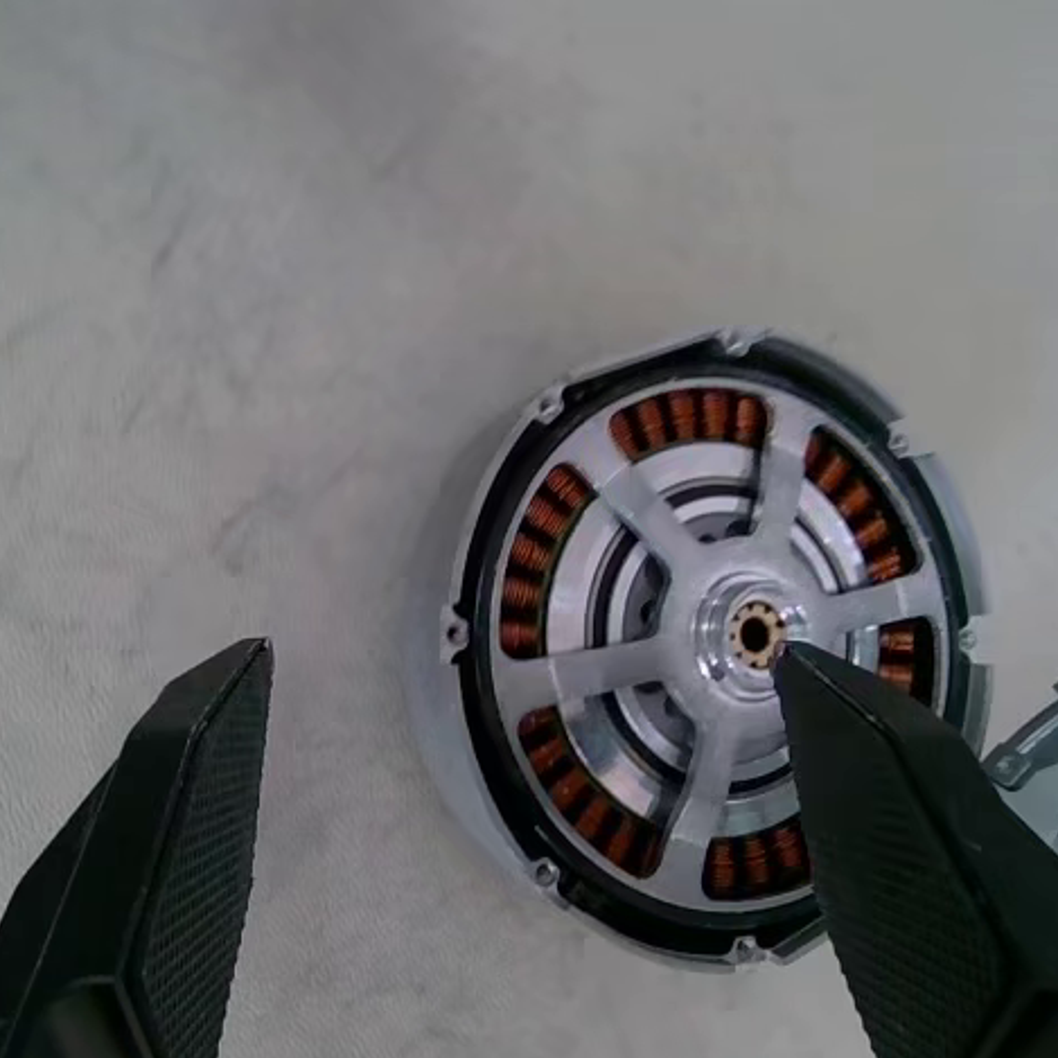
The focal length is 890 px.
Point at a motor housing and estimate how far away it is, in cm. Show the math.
Location: (704, 655)
Endpoints: (508, 868), (893, 406)
Size in the image = √((893 - 508)² + (868 - 406)²) = 601 px
Actual size ≈ 9.3 cm
Depth = focal length · actual size / size in the image = 890 · 9.3 / 601 = 13.8 cm
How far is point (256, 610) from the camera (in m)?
0.14
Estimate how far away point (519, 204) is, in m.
0.16
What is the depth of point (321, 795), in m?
0.14
